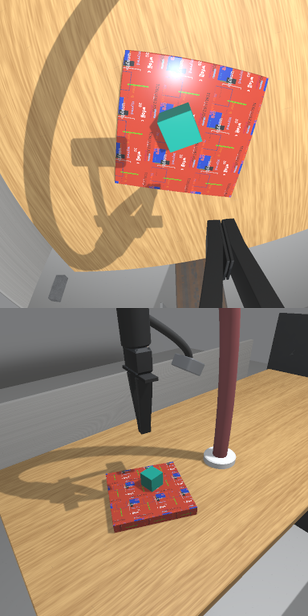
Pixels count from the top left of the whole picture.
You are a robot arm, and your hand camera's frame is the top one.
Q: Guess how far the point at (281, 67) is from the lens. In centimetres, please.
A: It's roughly 24.0 cm from the lens.
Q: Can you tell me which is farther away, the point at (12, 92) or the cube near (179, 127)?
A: The point at (12, 92) is farther.
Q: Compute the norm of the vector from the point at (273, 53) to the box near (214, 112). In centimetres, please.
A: ~11.8 cm
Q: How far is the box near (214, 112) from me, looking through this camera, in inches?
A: Roughly 10.1 in from the viewpoint.
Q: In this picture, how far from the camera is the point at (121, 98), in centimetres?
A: 25.8 cm or so.
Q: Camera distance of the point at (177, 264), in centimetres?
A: It's about 166.6 cm away.
